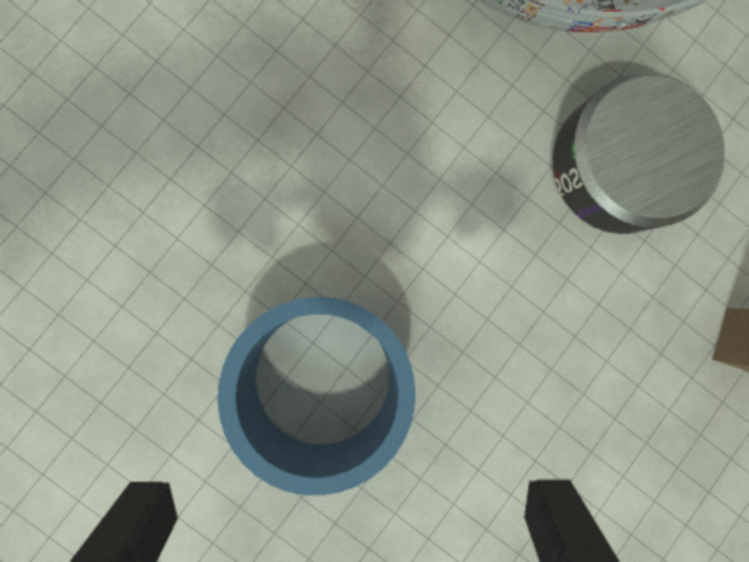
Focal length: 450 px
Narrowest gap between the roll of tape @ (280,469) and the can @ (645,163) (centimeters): 13
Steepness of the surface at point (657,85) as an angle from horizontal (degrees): 0
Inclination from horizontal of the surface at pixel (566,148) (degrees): 90
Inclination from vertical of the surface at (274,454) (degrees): 0
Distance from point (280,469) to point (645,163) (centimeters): 24
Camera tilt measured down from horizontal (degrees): 86
